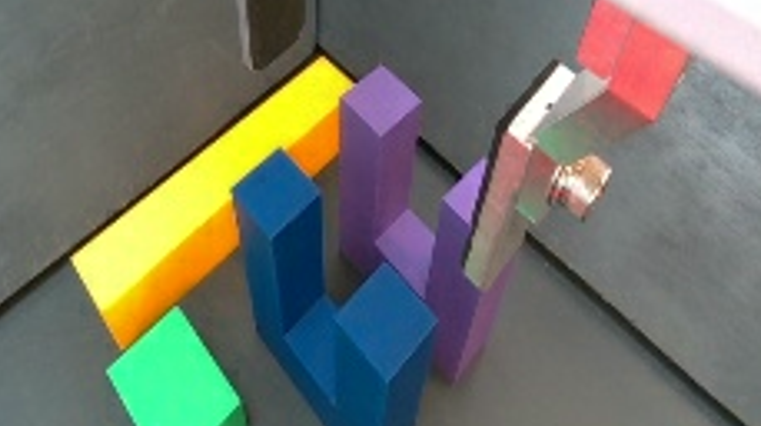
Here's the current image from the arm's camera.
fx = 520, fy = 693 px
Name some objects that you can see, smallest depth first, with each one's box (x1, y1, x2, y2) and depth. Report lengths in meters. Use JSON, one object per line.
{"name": "purple U-shaped block", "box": [339, 67, 512, 383], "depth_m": 0.264}
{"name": "yellow rectangular block", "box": [73, 60, 352, 349], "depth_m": 0.302}

